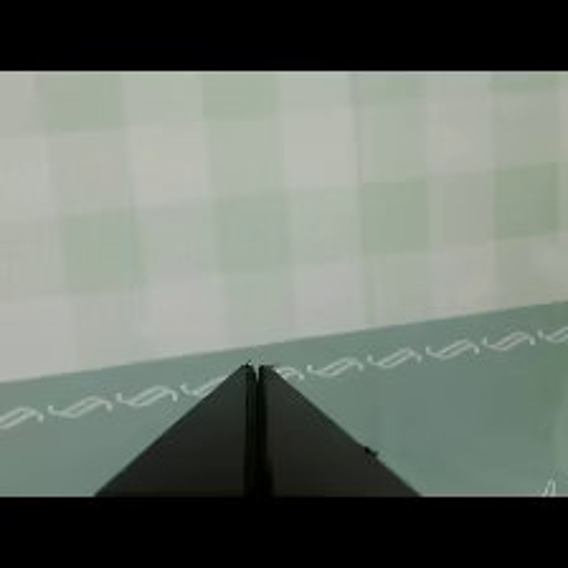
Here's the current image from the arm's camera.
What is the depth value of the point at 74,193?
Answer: Approximately 30.3 centimetres.
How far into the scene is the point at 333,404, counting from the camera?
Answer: Approximately 34.0 centimetres.
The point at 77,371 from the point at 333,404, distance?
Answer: Approximately 13.9 centimetres.
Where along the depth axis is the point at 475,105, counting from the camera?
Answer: Approximately 32.7 centimetres.
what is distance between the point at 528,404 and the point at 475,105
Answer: Approximately 17.5 centimetres.
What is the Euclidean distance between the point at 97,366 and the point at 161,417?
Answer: Approximately 4.3 centimetres.
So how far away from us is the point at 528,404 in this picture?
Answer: Approximately 35.9 centimetres.
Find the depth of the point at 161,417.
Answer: Approximately 32.5 centimetres.
